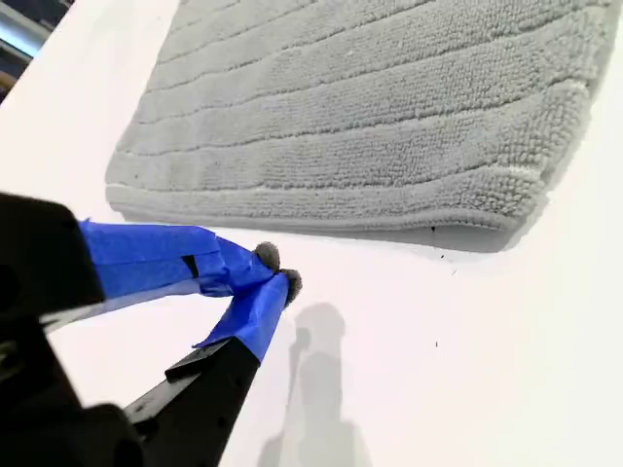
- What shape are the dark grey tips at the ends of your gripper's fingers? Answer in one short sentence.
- The tips are small and rounded.
- How far is the spot at pixel [570, 54] from where the picture was taken? Round it.
- about 12 centimeters
- What distance is the towel at pixel [370, 107] from the camera at? Round it.
- about 16 centimeters
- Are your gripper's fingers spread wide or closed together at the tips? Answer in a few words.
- Closed together at the tips.
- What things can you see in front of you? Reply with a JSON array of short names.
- ["grey striped towel", "white table surface", "black gripper with blue tape on its fingers"]
- Ranking the spot at pixel [414, 27] and the spot at pixel [580, 243] by distance from the camera, which comes out farther?
- the spot at pixel [414, 27]
- How far back from the spot at pixel [378, 94] is the spot at pixel [55, 70] along the optical axis? Round it.
- about 31 centimeters
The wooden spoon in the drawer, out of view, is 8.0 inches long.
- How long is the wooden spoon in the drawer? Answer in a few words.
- 8.0 inches
